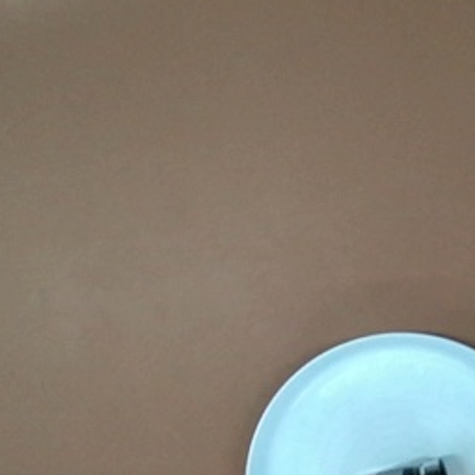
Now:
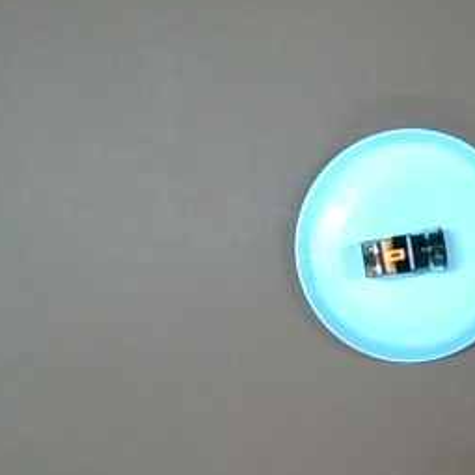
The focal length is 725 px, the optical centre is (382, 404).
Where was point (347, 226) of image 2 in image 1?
[314, 461]
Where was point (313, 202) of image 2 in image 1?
[268, 434]
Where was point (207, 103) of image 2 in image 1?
[116, 311]
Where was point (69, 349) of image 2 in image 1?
out of view
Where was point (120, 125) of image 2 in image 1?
[4, 348]
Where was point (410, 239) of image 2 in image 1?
out of view
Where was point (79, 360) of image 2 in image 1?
out of view
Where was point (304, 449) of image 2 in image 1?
out of view
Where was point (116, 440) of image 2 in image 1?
out of view
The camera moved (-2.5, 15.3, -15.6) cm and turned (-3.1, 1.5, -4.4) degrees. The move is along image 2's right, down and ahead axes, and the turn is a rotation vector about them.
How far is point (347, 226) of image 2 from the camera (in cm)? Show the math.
Match in image 1: (314, 461)
Lens distortion: small
Corrected for the turn = (314, 461) rotated by (3.1, -1.5, 4.4) degrees = (292, 416)
Shift in y = 416 − 226 = 190 px
Pixels from centre = 416 − 404 = 12 px
Depth = (focal length × move down − pixels from centre × move ahead) ÷ shift = (725 × 15.3 − 12 × (-15.6)) ÷ 190 = (11092.5 − (-187.2)) ÷ 190 = 11279.7 ÷ 190 = 59.4 cm
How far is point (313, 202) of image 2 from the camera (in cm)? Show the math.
Match in image 1: (268, 434)
Lens distortion: small
Corrected for the turn = (268, 434) rotated by (3.1, -1.5, 4.4) degrees = (248, 385)
Shift in y = 385 − 202 = 183 px
Pixels from centre = 385 − 404 = -19 px
Depth = (focal length × move down − pixels from centre × move ahead) ÷ shift = (725 × 15.3 − (-19) × (-15.6)) ÷ 183 = (11092.5 − 296.4) ÷ 183 = 10796.1 ÷ 183 = 59.0 cm
